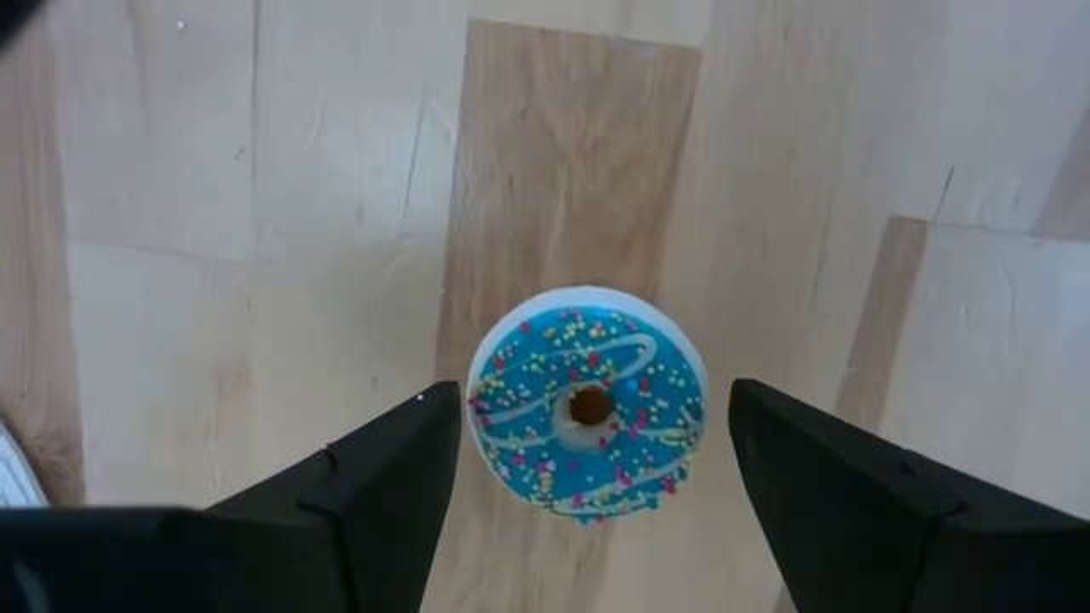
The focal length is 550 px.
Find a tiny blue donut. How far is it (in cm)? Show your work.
Location: (588, 380)
Edges: (472, 362), (697, 440)
Apparent size = √((697 - 472)² + (440 - 362)²) = 238 px
Actual size ≈ 4.6 cm
Distance from the camera = focal length · actual size / apparent size = 550 · 4.6 / 238 = 10.6 cm
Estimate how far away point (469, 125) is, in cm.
11.0
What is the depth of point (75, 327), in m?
0.128
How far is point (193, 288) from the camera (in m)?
0.123
